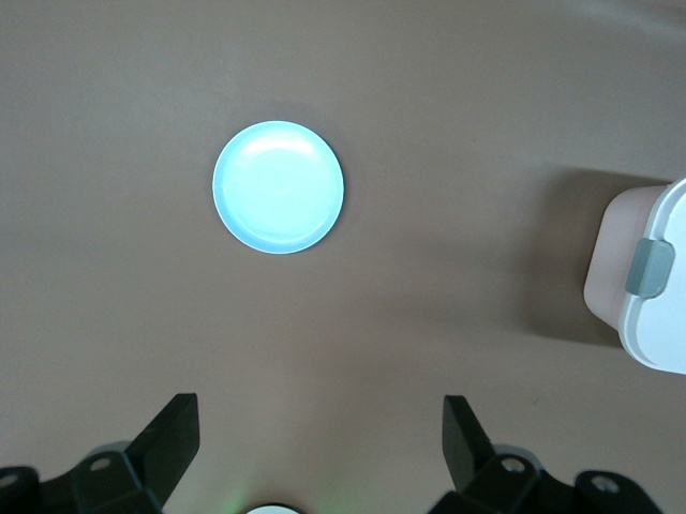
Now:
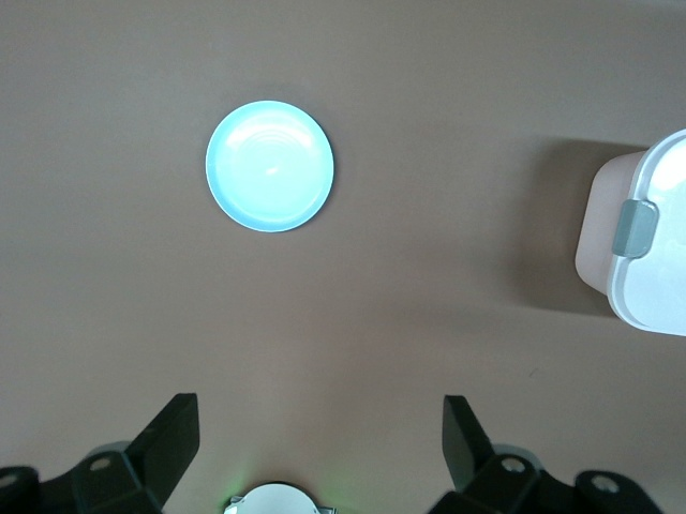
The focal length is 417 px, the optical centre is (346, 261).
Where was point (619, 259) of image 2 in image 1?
[632, 298]
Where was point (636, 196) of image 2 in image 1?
[652, 235]
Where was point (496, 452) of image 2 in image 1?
on the gripper
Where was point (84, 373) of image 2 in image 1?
[80, 388]
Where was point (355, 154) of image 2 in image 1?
[365, 177]
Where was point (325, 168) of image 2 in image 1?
[334, 189]
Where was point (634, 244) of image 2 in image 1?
[648, 284]
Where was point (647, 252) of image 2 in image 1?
[662, 292]
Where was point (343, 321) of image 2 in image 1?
[347, 344]
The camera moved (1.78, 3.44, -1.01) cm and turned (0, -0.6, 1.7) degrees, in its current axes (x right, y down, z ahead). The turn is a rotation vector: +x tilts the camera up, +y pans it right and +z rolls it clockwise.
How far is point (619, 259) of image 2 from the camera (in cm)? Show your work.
Match in image 1: (632, 298)
Lens distortion: small
With the camera's turn undone = (632, 298) rotated by (0, 0.6, -1.7) degrees = (639, 290)
Disparity in y = 290 - 259 = 31 px
Pixels from centre = 290 - 261 = 29 px
Depth = (focal length * move down - pixels from centre * move ahead) / disparity = (417 * 3.44 - 29 * (-1.01)) / 31 = (1434.48 - (-29.29)) / 31 = 1463.77 / 31 = 47.2 cm
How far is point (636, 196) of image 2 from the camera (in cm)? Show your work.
Match in image 1: (652, 235)
Lens distortion: small
With the camera's turn undone = (652, 235) rotated by (0, 0.6, -1.7) degrees = (658, 226)
Disparity in y = 226 - 196 = 30 px
Pixels from centre = 226 - 261 = -35 px
Depth = (focal length * move down - pixels from centre * move ahead) / disparity = (417 * 3.44 - (-35) * (-1.01)) / 30 = (1434.48 - 35.35) / 30 = 1399.13 / 30 = 46.6 cm
